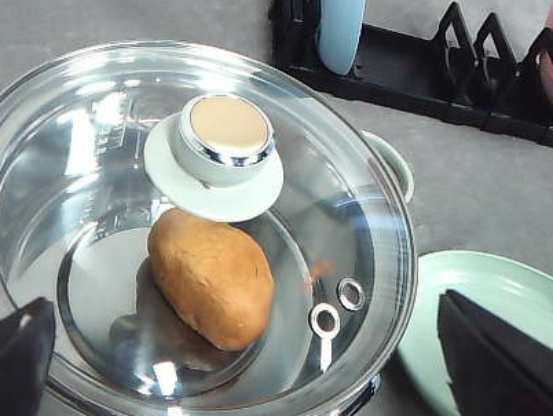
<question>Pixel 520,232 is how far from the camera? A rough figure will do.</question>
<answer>61 centimeters</answer>
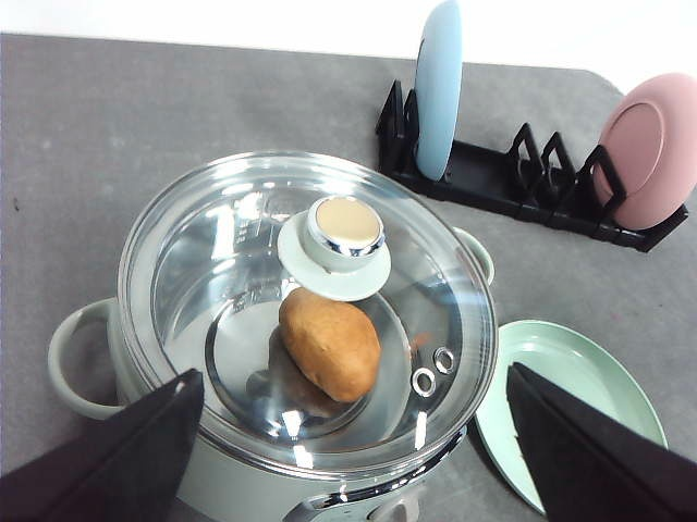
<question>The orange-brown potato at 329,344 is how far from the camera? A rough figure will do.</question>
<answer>34 centimeters</answer>
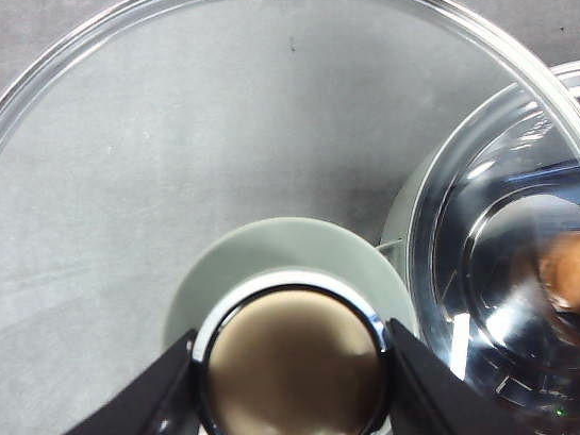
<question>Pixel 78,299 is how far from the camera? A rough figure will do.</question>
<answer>43 centimeters</answer>
